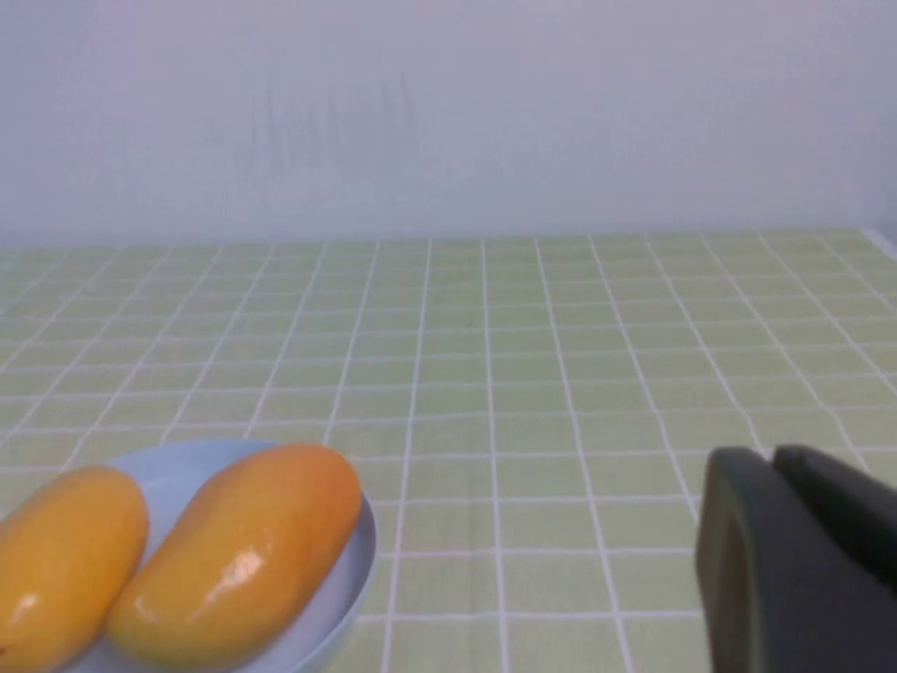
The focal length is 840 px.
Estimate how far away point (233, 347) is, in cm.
56.9
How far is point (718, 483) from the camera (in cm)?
10.7
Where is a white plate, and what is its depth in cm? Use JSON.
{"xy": [170, 473], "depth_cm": 43.6}
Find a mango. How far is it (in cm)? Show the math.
Location: (262, 532)
Edge pixels: (181, 515), (303, 606)
Apparent size = √((303 − 181)² + (606 − 515)²) = 152 px
Actual size ≈ 6.2 cm
Depth = focal length × actual size ÷ apparent size = 840 × 6.2 ÷ 152 = 34.3 cm
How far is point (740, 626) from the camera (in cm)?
6.5
